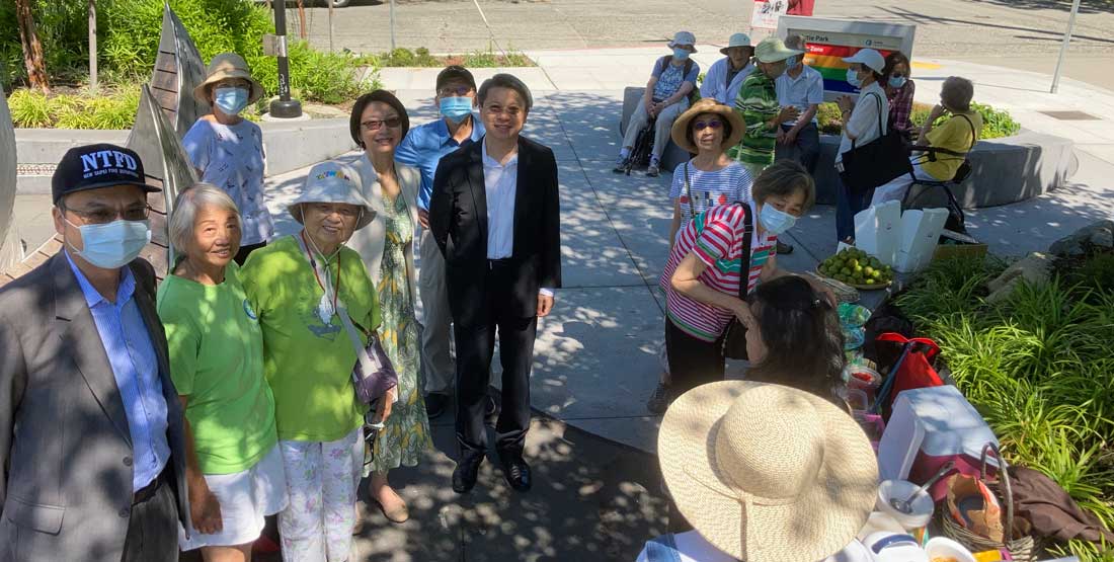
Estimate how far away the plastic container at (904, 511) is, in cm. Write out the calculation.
Opposite edges: (879, 484), (931, 521)
Actual size ≈ 22.5 cm
Size in pixels = √((931 - 879)² + (521 - 484)²) = 64 px
Focal length ≈ 820 px
Distance from the camera = focal length × actual size / size in pixels = 820 × 22.5 / 64 = 288.3 cm
